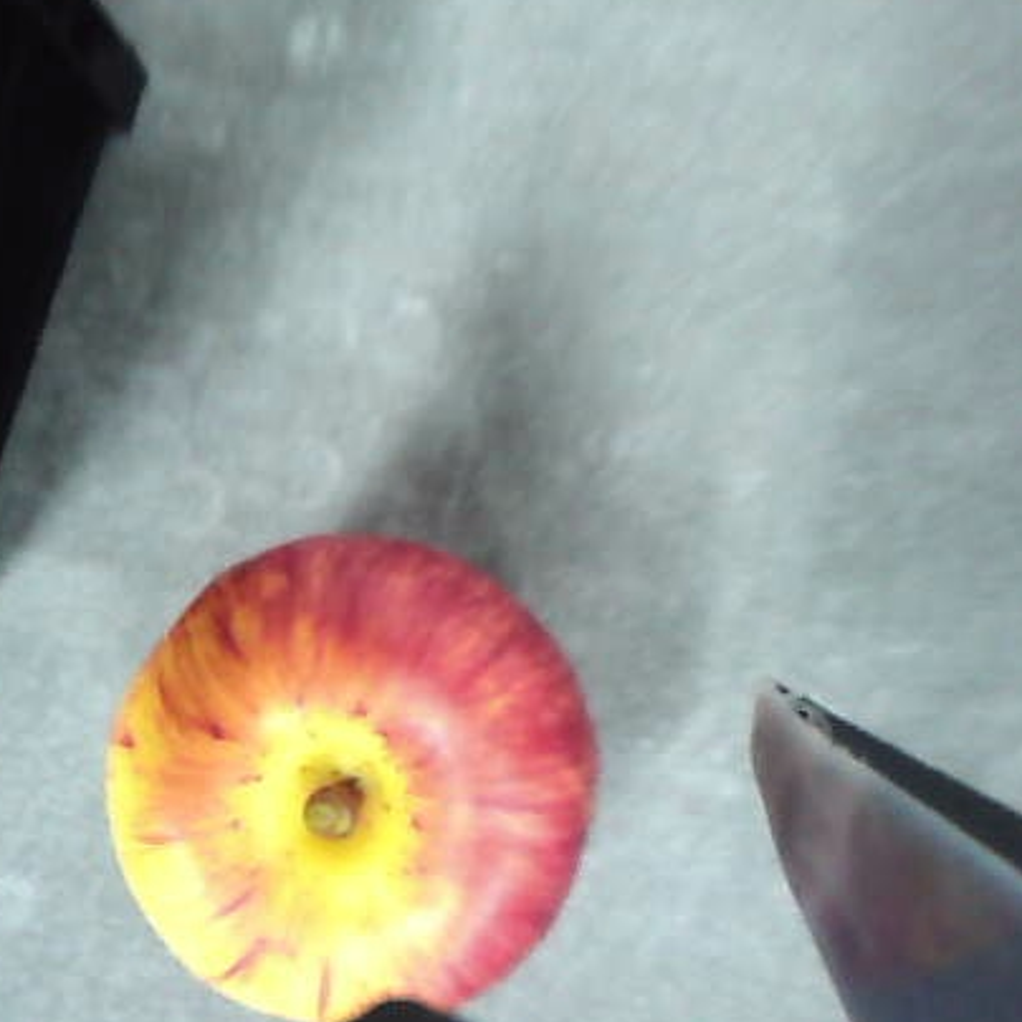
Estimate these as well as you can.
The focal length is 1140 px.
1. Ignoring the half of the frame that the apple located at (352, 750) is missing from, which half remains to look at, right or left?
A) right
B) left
B) left
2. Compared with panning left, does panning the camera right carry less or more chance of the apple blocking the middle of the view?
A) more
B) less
B) less
